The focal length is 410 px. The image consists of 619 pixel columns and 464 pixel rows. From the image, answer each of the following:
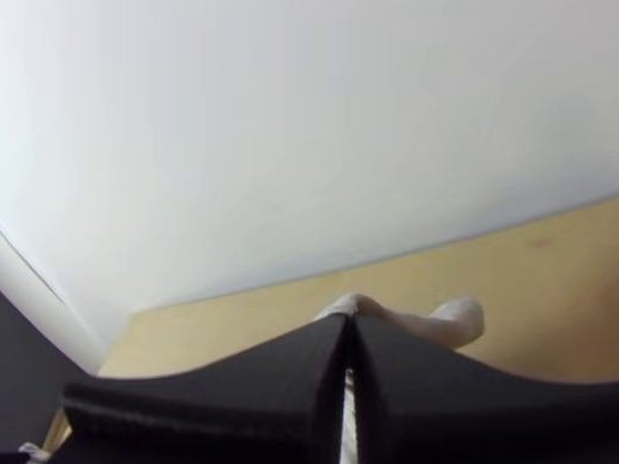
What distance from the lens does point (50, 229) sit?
865mm

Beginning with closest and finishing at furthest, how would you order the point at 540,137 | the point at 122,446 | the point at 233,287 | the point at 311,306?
the point at 122,446
the point at 540,137
the point at 311,306
the point at 233,287

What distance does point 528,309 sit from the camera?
1.204 ft

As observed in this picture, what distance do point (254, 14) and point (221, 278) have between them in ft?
1.57

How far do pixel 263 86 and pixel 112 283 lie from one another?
2.216 feet

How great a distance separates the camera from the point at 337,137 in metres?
0.50

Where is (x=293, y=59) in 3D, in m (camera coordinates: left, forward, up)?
(0.021, 0.445, 0.197)

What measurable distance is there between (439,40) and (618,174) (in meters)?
0.28

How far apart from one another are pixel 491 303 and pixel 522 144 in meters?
0.19

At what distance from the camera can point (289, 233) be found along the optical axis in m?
0.62

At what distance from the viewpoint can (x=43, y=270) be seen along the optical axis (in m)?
1.04

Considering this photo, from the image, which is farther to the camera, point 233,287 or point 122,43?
point 233,287

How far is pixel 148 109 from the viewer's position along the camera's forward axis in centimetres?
54.9

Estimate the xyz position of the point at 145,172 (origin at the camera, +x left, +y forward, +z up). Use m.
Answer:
(0.269, 0.634, 0.095)

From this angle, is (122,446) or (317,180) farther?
(317,180)

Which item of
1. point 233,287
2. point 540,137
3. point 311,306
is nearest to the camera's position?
point 540,137

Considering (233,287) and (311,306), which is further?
(233,287)

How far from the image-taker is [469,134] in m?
0.44

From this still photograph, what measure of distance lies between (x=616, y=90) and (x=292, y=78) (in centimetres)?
37.7

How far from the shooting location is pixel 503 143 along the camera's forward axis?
0.43 m

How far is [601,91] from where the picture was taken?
350mm

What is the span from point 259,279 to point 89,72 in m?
0.45

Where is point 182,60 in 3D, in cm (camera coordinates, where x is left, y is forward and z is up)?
(16.7, 48.3, 21.8)
